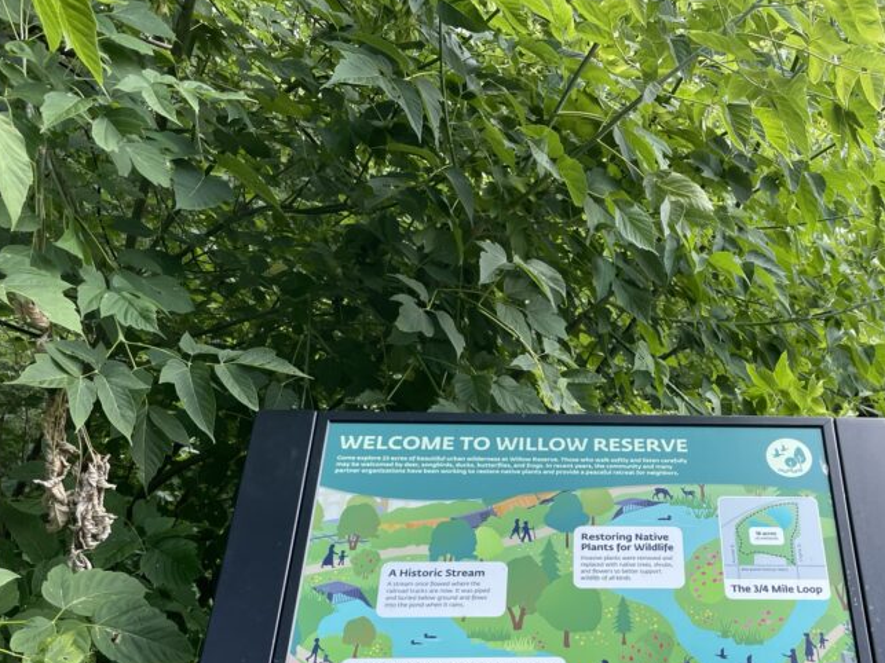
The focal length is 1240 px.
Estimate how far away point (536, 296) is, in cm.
189.2
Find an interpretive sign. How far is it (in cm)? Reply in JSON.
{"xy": [569, 623], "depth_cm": 161.4}
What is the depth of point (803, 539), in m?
1.70
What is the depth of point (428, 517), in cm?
167.8
